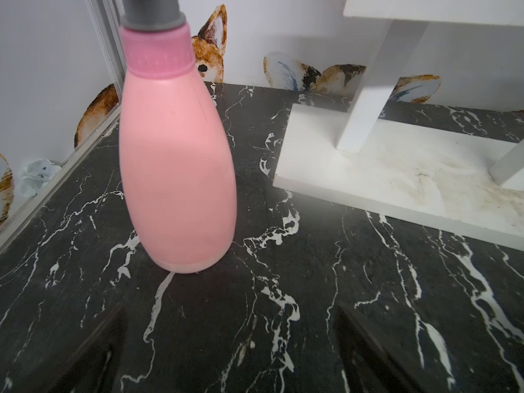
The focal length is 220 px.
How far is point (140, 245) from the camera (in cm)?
19.0
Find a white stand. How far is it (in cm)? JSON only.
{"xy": [407, 172], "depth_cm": 23.0}
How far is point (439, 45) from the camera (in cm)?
32.0
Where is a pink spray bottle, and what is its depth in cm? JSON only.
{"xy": [174, 148], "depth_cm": 10.1}
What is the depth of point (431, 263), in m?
0.184
